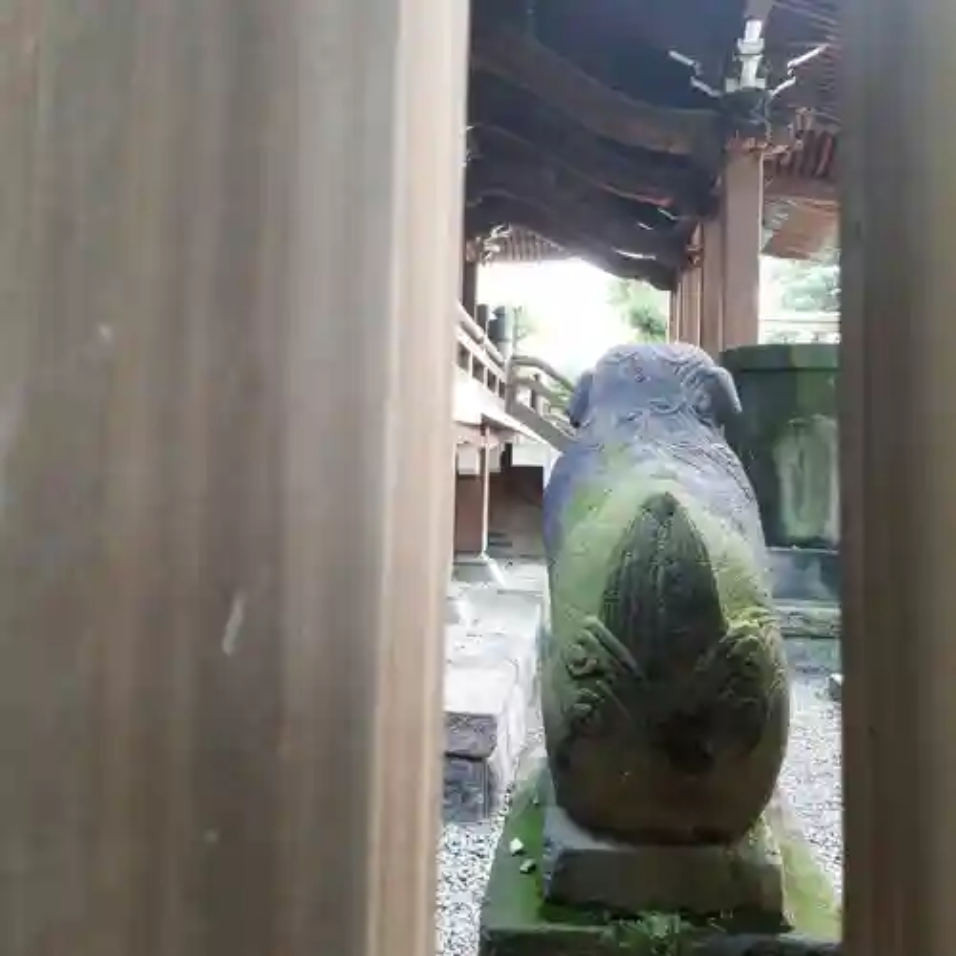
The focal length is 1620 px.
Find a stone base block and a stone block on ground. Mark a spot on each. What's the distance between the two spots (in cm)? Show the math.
Stone base block: pixel (660, 872), depth ≈ 270.3 cm
Stone block on ground: pixel (488, 700), depth ≈ 363.2 cm
Difference across the image ≈ 32.3 cm
Depth difference = 363.2 - 270.3 = 92.9 cm
Straight-line distance = √(difference across the image² + depth difference²) = √(32.3² + 92.9²) = 98.4 cm
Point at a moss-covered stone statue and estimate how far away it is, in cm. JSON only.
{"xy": [660, 608], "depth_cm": 255.1}
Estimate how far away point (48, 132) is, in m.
1.672
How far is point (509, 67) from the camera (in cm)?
477.2
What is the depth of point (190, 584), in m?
1.666
